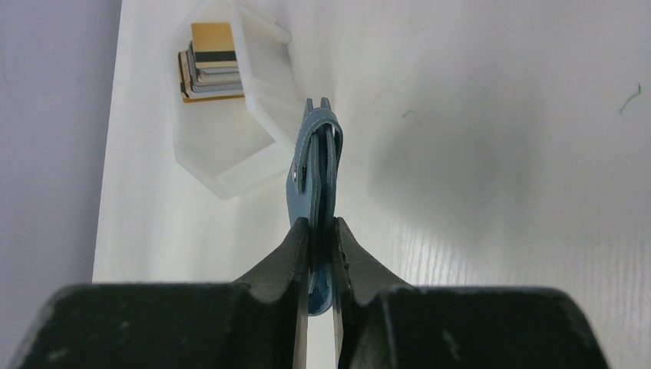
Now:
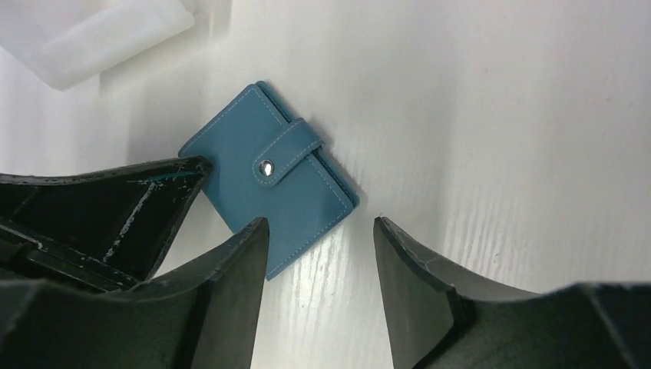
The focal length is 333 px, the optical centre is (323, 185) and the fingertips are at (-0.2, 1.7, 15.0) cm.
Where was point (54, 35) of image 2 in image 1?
[223, 170]
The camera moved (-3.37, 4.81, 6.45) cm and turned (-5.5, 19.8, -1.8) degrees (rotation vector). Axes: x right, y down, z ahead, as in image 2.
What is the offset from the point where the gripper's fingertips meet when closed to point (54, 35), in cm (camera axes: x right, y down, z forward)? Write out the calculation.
In image 1: (223, 170)
Lens distortion: small
With the camera's turn undone = (223, 170) rotated by (5.5, -19.8, 1.8) degrees = (76, 125)
Disparity in y = 125 - 35 = 90 px
Pixels from centre = 125 - 185 = -60 px
Depth = (focal length · move down - pixels from centre · move ahead) / disparity = (333 · 4.81 - (-60) · 6.45) / 90 = (1601.73 - (-387)) / 90 = 1988.73 / 90 = 22.1 cm
Right of the camera ≈ -18.1 cm
Down from the camera ≈ -10.1 cm
From the fingertips = (right, down, depth) - fingertips = (-18.1, -10.1, 22.1) - (-0.2, 1.7, 15.0) = (-17.9, -11.8, 7.1) cm
Between the fingers? no
